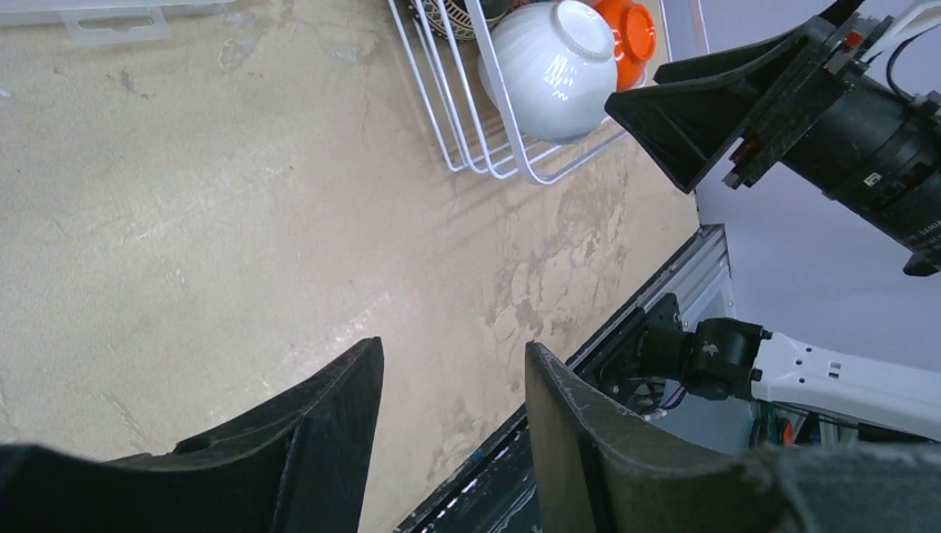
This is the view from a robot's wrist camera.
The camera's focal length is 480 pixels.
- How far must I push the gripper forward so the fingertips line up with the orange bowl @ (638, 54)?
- ~37.2 cm
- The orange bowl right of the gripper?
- yes
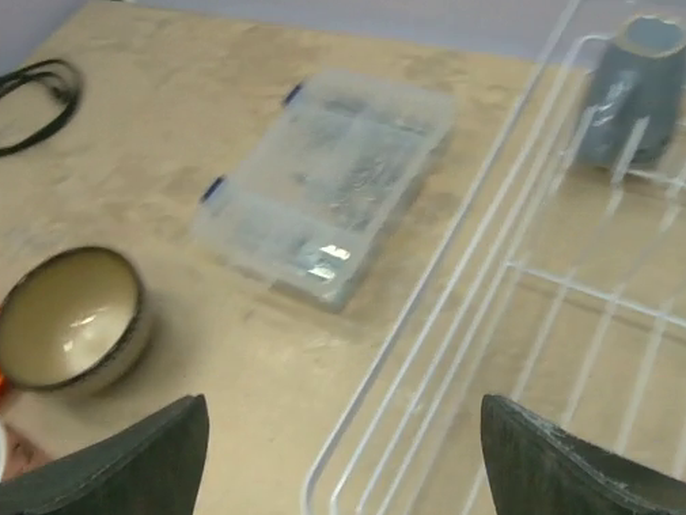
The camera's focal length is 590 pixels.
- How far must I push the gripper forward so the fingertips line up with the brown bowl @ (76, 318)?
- ~22.3 cm
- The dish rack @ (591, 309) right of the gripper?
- yes
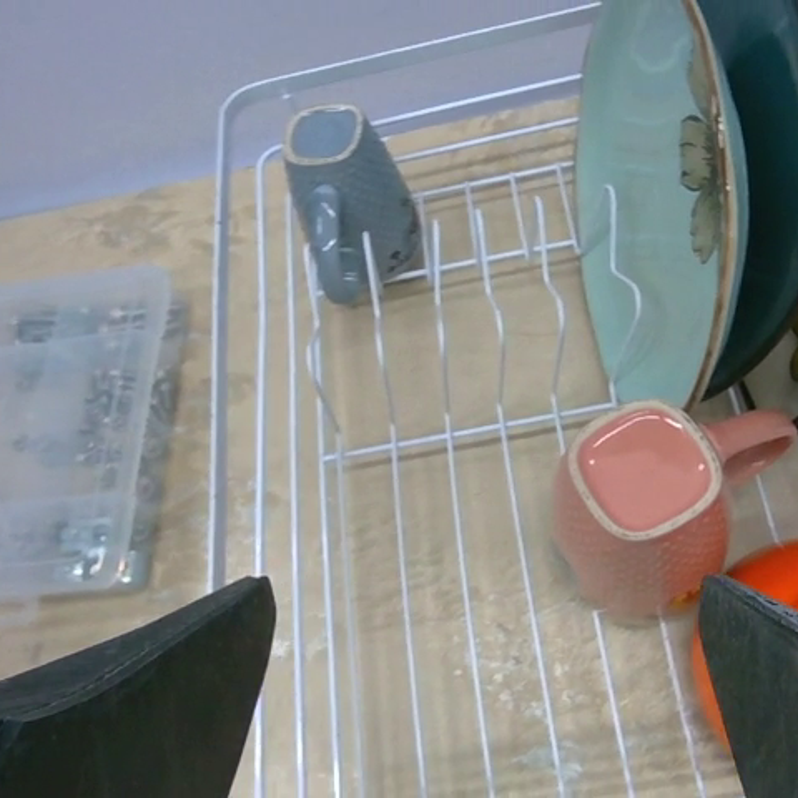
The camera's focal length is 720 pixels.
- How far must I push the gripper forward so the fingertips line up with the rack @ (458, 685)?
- ~9.0 cm
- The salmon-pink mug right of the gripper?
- yes
